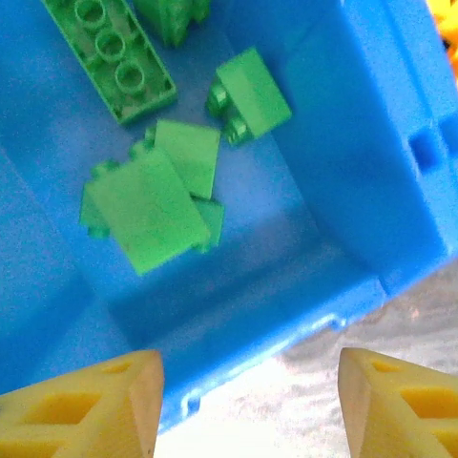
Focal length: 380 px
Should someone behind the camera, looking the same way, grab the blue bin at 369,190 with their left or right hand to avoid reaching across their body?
right

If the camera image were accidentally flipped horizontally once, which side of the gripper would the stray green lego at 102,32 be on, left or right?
right

